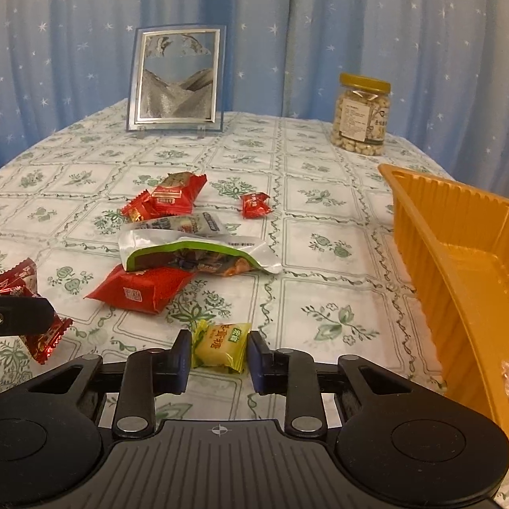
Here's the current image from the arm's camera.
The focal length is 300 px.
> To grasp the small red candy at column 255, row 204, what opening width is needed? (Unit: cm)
Around 2.5cm, I'd say.
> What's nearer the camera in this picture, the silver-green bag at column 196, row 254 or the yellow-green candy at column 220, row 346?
Pretty sure it's the yellow-green candy.
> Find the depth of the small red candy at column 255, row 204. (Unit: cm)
Roughly 27.4cm.
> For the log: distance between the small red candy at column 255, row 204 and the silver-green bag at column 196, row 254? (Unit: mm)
roughly 106mm
